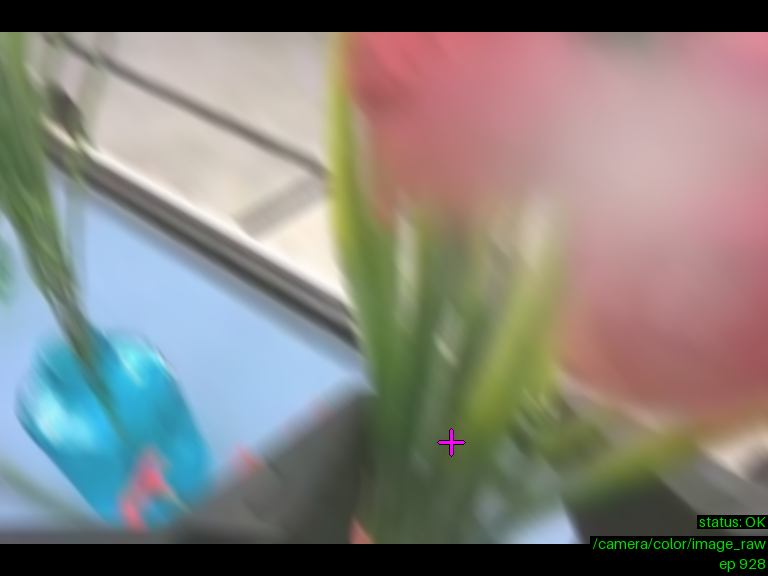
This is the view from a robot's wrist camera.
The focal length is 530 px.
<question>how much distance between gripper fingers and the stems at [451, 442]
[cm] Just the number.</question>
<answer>2.3</answer>
